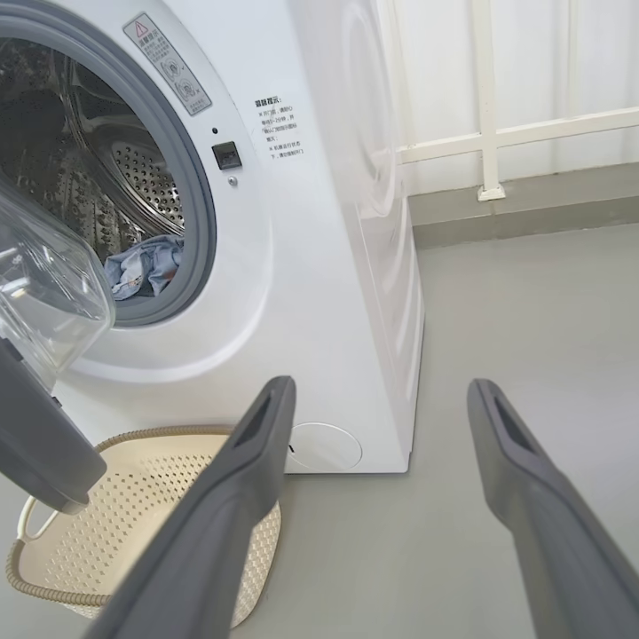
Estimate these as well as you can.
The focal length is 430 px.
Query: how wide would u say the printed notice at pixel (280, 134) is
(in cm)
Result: Close to 4 cm.
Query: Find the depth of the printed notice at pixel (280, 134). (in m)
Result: Roughly 0.35 m.
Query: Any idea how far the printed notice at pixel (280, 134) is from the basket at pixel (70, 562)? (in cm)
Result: Approximately 58 cm.
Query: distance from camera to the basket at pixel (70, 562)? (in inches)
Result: About 21 in from the camera.
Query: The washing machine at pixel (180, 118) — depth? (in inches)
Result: Roughly 15 in from the viewpoint.
